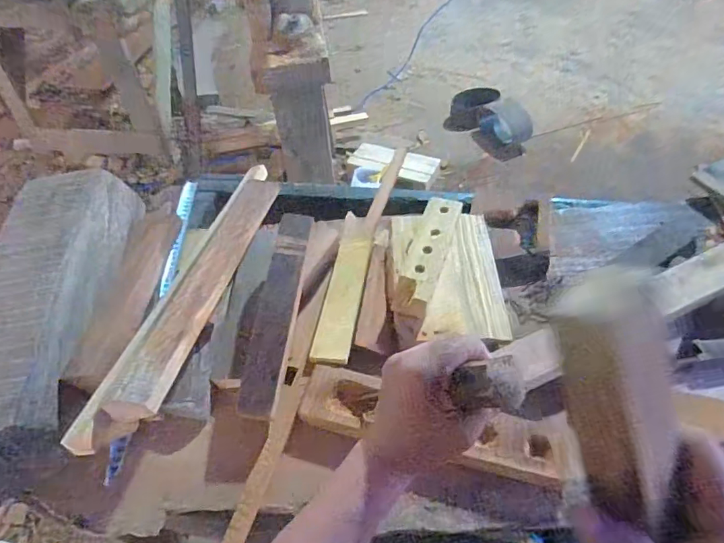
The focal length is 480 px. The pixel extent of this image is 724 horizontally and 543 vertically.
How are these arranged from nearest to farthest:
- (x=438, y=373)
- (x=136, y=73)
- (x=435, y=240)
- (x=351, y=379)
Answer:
(x=438, y=373) → (x=351, y=379) → (x=435, y=240) → (x=136, y=73)

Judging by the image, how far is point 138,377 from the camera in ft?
1.402

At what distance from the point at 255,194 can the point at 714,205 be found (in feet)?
2.139

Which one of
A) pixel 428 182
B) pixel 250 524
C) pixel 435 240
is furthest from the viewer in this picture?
pixel 428 182

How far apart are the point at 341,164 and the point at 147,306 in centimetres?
155.7

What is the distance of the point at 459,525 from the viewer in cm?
42.9

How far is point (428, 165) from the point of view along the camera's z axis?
1879 mm

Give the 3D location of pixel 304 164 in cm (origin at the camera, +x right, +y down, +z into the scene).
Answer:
(-20.1, -37.6, 167.0)

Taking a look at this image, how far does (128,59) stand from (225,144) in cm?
56.8

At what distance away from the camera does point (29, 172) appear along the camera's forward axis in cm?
235.6

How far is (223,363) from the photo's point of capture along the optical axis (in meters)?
0.537

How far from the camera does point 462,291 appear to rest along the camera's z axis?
566 mm

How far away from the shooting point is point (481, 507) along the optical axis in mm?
431

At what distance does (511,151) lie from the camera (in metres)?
2.117

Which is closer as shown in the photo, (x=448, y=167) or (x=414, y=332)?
(x=414, y=332)

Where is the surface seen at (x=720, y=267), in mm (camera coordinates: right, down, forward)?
(396, -5, 545)

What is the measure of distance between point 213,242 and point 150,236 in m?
0.076

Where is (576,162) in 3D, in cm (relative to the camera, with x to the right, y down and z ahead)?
(91.2, -46.6, 207.1)

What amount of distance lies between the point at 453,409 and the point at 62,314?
449mm

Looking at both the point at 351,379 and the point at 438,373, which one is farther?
the point at 351,379

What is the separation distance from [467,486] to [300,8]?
1.309 meters

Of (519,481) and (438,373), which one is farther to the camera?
(519,481)

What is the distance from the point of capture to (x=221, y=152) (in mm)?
2016
